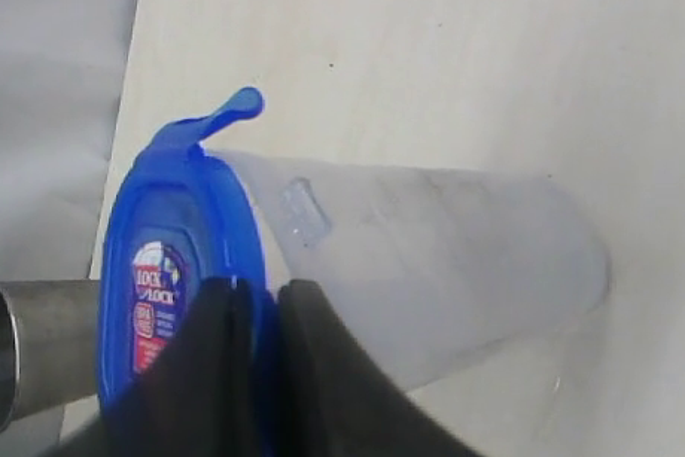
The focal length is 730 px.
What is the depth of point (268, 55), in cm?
42.8
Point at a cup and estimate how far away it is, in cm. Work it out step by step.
Pixel: (21, 349)
Opposite edges: (26, 418), (29, 281)
Span in pixels = √((29 − 26)² + (418 − 281)²) = 137 px
Real span ≈ 7.5 cm
Distance = focal length × real span / span in pixels = 730 × 7.5 / 137 = 40.0 cm
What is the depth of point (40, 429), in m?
0.603
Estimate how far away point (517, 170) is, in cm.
30.6
